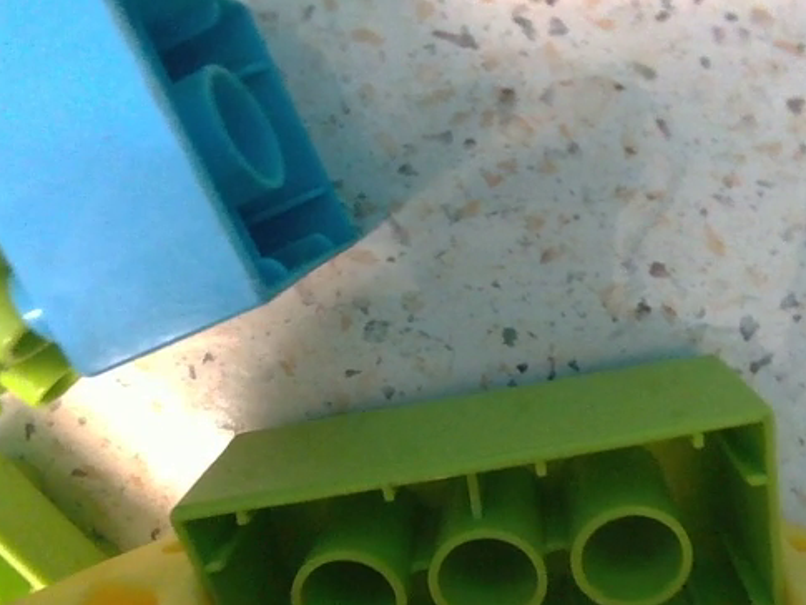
Question: Want to know: the blue lego at pixel (122, 181) or the lime green lego at pixel (494, 531), nearer the gripper tips?
A) the blue lego
B) the lime green lego
Answer: B

